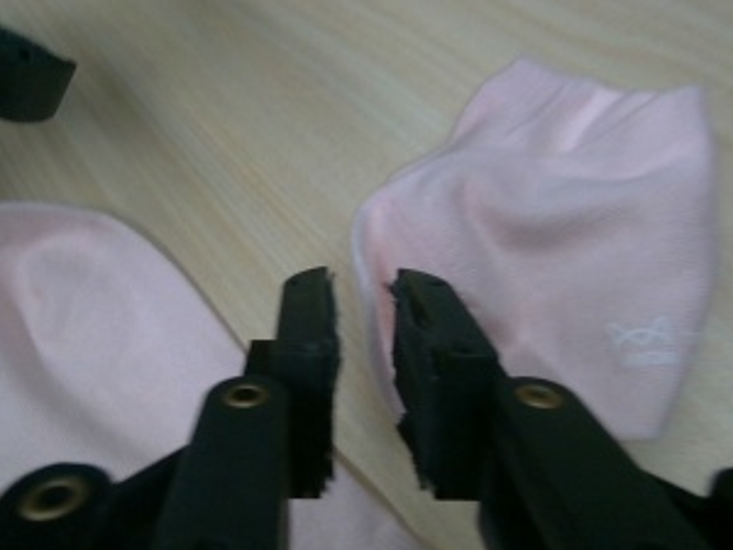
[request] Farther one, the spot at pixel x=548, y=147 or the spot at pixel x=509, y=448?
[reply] The spot at pixel x=548, y=147.
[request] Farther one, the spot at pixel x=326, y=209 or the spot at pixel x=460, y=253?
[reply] The spot at pixel x=326, y=209.
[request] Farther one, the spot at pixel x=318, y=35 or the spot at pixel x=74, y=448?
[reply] The spot at pixel x=318, y=35.
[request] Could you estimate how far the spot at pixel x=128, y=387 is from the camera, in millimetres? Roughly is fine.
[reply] 149 millimetres.
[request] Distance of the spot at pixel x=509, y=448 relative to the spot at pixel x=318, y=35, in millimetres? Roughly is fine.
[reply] 177 millimetres.
